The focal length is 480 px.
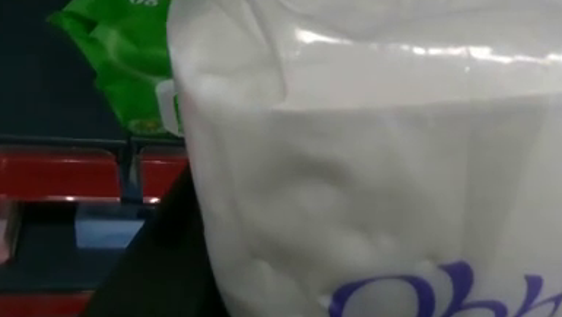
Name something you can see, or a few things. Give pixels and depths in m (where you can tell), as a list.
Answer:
- white tissue pack (426, 78)
- green wipes pack (118, 43): 0.259 m

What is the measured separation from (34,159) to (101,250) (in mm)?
414

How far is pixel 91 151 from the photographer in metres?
0.35

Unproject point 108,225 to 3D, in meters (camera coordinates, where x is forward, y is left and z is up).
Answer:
(0.710, 0.233, -0.091)

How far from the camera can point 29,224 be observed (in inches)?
28.82

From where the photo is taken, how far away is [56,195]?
0.37 m

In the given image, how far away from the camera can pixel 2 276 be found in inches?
27.71

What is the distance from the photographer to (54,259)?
0.72 m

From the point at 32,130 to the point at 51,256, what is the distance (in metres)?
0.43

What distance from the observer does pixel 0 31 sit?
1.266 ft

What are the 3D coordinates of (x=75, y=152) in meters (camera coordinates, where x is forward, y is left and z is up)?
(0.346, 0.136, 0.005)

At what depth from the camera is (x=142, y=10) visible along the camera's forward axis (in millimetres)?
270

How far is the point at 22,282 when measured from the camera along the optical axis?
705 millimetres

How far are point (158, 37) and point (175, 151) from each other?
0.10m
